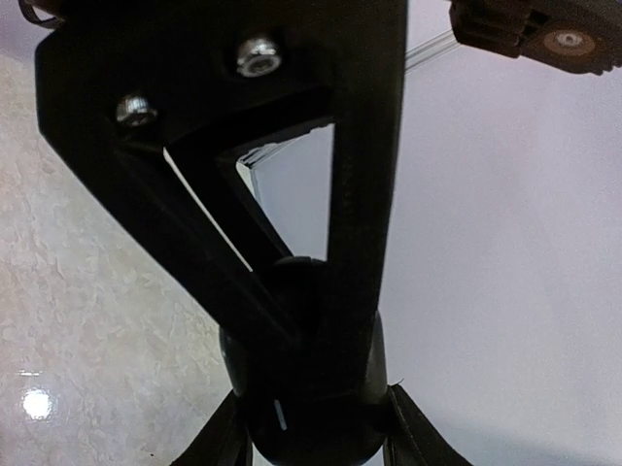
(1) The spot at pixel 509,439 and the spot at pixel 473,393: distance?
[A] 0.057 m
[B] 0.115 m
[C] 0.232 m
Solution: [B]
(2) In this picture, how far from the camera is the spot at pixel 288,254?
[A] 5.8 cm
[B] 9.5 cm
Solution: [B]
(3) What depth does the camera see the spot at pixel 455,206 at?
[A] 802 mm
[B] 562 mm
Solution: [B]
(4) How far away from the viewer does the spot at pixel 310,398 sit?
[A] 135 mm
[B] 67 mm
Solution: [B]
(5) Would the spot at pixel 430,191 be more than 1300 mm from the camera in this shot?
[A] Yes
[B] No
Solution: [B]
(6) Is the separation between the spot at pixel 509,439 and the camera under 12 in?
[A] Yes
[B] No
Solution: [B]
